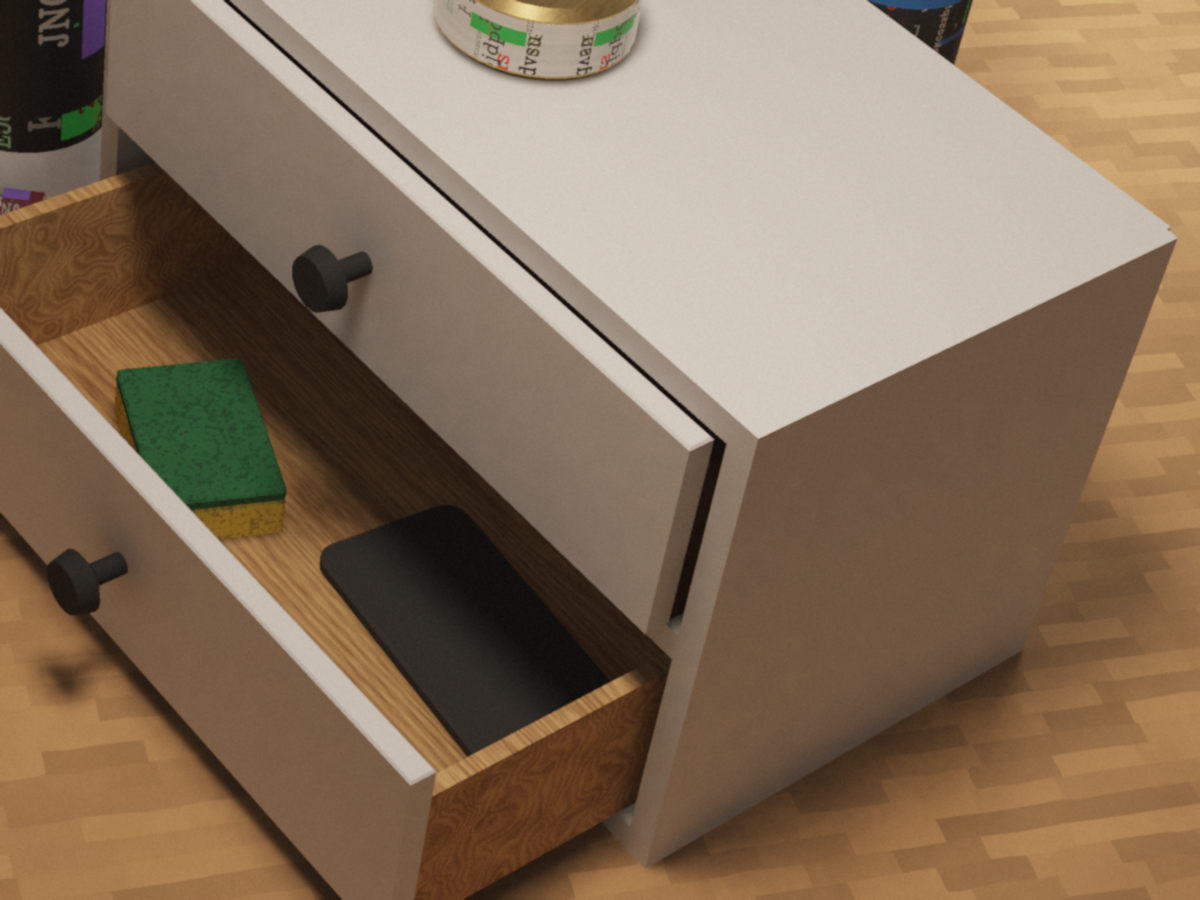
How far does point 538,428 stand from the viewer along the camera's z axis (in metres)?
1.071

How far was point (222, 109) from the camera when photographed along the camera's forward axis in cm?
117.0

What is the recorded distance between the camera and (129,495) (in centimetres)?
111.2

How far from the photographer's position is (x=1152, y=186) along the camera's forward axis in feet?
5.141

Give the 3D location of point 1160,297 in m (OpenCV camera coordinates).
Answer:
(0.301, -0.082, 1.492)

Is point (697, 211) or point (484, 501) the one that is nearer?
point (697, 211)

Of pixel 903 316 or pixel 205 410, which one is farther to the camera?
pixel 205 410

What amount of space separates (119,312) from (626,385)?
0.390 metres

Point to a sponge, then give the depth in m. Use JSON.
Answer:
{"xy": [205, 442], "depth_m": 1.231}

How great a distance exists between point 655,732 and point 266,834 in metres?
0.166

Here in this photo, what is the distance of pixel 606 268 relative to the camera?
1044mm

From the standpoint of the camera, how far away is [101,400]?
4.199 feet

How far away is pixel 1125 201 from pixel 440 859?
1.254 ft

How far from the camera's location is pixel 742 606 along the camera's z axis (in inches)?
41.69

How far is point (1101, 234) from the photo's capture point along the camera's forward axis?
1.109m

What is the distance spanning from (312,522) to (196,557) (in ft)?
0.528

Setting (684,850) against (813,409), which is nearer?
(813,409)

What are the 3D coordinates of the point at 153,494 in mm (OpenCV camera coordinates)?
(-177, 18, 1103)
